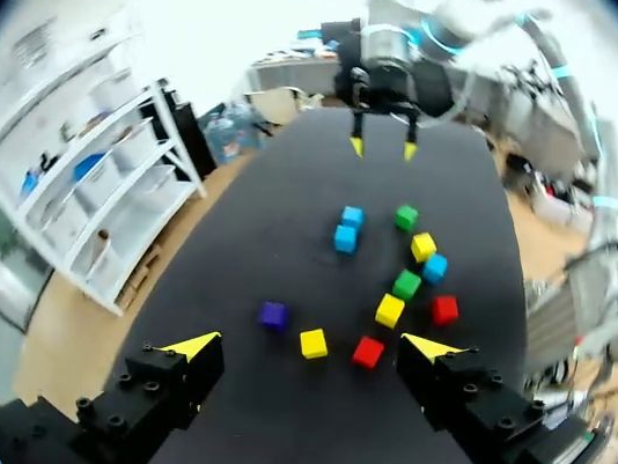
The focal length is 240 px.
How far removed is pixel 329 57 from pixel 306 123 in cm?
191.3

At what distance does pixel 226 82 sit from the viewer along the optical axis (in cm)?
239.6

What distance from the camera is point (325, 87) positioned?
10.025 feet

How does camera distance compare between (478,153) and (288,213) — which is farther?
(478,153)

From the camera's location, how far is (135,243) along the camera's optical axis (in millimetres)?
1367

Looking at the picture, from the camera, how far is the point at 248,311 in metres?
0.359

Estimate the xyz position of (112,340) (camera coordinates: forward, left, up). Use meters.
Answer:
(1.103, 1.310, -0.693)

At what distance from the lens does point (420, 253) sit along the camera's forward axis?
0.357 metres

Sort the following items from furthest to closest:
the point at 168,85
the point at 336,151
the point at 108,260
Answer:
the point at 168,85
the point at 108,260
the point at 336,151

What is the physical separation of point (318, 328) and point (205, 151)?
200.1cm

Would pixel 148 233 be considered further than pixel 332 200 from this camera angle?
Yes

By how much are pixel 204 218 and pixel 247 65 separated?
117.36 inches

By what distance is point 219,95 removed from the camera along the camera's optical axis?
7.812ft

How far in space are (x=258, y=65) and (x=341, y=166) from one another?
273.6 centimetres

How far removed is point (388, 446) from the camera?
0.202 metres

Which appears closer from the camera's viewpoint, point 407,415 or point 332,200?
point 407,415

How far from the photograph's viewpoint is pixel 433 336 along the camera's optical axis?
291 millimetres

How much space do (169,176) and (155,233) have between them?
41.6 cm

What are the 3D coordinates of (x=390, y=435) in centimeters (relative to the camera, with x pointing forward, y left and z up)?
(21.1, -10.3, -25.1)

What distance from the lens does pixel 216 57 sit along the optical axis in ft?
6.981

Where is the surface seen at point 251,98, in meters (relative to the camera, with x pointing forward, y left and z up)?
(1.639, 0.436, 1.028)

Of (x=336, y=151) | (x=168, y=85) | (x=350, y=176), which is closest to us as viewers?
(x=350, y=176)

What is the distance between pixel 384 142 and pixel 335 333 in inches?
21.17
